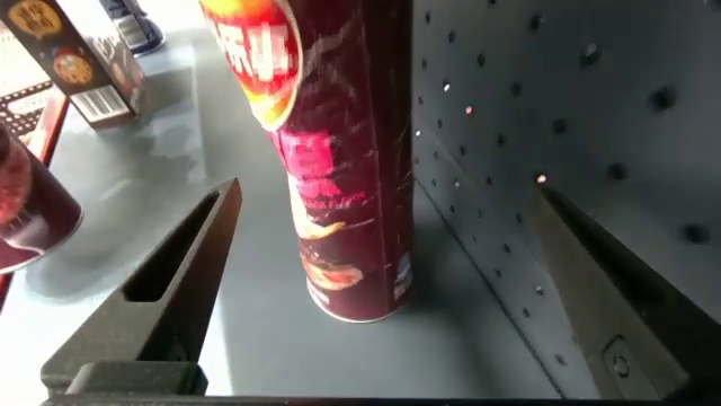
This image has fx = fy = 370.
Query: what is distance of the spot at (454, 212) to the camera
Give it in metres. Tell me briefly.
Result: Close to 0.229 meters.
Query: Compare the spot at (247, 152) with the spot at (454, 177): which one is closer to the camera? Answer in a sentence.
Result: It looks like the spot at (454, 177) is nearer.
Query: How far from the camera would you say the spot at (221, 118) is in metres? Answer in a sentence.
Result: It's 0.353 meters away.
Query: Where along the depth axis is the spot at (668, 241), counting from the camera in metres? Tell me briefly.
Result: About 0.099 meters.
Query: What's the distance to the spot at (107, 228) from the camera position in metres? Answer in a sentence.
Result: The camera is 0.276 meters from the spot at (107, 228).
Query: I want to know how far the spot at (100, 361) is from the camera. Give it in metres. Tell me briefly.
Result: 0.064 meters, roughly.
